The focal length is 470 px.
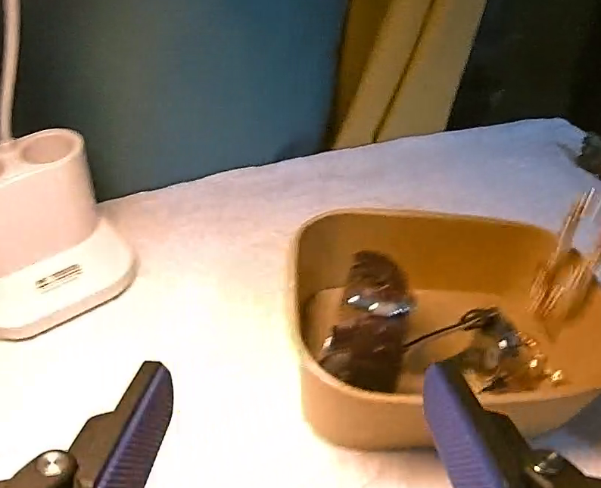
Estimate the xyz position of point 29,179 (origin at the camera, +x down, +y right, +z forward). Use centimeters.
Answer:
(-3.6, -15.1, 22.7)

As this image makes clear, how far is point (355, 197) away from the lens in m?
0.366

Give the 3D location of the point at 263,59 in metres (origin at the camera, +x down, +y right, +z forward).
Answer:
(-0.140, -0.028, 0.333)

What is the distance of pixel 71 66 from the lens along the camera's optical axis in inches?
10.25

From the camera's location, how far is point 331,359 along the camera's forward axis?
7.08 inches

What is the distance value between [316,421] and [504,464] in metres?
0.131

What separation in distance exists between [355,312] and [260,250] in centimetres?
14.2

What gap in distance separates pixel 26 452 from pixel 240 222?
210 millimetres

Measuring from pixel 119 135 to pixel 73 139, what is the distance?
0.053 metres

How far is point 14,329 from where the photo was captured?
217 mm

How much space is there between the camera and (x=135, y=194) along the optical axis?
0.344 m

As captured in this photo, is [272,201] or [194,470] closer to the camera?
[194,470]

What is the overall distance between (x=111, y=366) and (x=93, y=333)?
26mm

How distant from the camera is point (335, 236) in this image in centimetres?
25.0

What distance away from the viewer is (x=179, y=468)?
7.16 inches

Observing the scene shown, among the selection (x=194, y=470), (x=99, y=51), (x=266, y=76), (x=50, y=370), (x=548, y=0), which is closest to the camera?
(x=194, y=470)

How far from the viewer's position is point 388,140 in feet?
1.458

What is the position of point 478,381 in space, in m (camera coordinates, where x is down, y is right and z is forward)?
(0.070, 0.091, 0.218)

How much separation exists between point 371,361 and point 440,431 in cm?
7.0

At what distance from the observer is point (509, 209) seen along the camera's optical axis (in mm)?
372

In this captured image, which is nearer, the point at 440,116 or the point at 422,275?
the point at 422,275

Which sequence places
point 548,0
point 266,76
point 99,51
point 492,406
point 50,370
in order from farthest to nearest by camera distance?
point 548,0, point 266,76, point 99,51, point 50,370, point 492,406
